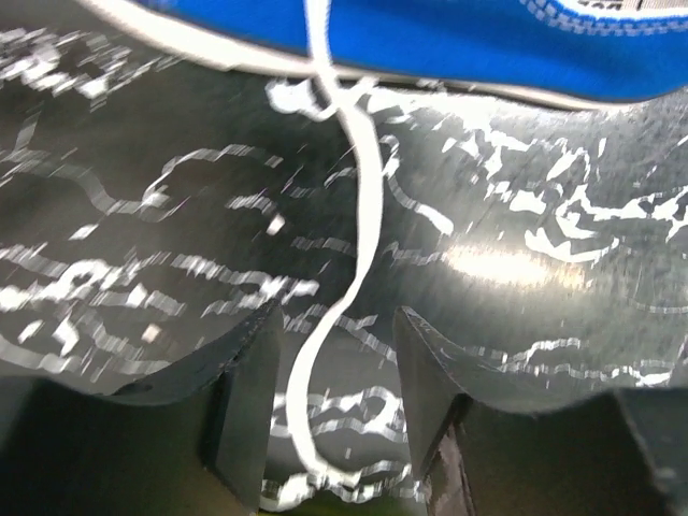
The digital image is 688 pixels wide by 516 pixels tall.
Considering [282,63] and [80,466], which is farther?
[282,63]

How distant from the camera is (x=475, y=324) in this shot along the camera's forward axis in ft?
0.653

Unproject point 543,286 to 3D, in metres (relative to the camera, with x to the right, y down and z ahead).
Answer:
(0.090, 0.011, 0.191)

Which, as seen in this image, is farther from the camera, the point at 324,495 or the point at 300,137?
the point at 324,495

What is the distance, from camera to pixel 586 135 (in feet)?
0.556

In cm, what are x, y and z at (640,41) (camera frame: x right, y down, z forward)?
(7.7, -5.8, 10.8)

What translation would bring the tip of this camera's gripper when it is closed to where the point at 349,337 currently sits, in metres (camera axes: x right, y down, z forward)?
(0.004, 0.018, 0.058)

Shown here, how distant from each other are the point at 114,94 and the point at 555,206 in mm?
197

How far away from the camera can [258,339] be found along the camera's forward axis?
107mm

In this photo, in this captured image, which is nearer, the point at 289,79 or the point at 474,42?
the point at 474,42

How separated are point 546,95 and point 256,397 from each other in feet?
0.458

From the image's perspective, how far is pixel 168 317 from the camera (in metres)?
0.212

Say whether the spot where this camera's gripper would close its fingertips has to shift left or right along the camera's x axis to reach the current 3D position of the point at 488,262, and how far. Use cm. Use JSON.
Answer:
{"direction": "right", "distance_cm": 6.7}

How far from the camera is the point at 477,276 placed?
19.2 centimetres

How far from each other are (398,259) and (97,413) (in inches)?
6.25

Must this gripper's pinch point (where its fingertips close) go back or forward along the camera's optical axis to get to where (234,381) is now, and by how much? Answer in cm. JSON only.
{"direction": "back", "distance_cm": 6.4}

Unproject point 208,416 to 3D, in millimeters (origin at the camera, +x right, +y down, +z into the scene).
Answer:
(-23, 26, 69)

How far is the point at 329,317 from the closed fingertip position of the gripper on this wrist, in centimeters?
5.6

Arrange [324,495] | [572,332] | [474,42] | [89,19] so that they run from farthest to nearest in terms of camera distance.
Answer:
1. [324,495]
2. [572,332]
3. [89,19]
4. [474,42]

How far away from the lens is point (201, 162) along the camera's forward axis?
186 millimetres

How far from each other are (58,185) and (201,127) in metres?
0.077

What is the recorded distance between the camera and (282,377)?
218 millimetres

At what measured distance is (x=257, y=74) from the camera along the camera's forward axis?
0.567ft

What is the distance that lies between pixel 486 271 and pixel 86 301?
0.199 metres

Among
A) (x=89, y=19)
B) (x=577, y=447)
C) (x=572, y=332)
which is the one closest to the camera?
(x=577, y=447)

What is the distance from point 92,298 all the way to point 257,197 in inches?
4.10

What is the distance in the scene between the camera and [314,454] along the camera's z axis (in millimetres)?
231
